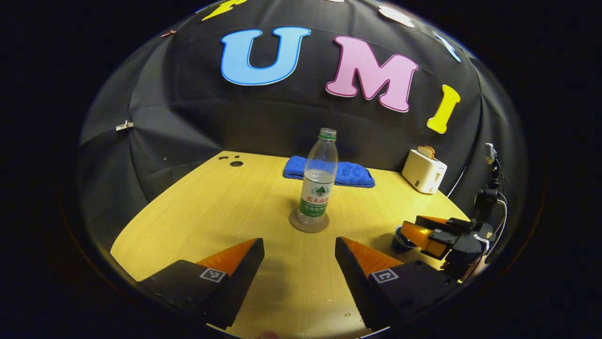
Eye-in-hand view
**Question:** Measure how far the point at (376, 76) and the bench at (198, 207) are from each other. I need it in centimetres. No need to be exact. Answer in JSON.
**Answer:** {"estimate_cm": 74}

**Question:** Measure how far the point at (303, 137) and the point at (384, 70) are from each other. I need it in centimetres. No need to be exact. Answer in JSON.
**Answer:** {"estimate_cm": 46}

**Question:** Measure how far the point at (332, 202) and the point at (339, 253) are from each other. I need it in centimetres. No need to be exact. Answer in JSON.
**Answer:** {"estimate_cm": 30}

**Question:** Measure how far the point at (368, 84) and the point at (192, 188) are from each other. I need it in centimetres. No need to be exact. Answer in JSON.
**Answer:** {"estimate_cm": 72}

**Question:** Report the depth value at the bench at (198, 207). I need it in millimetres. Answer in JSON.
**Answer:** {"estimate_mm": 316}

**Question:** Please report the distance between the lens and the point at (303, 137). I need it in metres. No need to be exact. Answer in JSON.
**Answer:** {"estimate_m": 0.59}

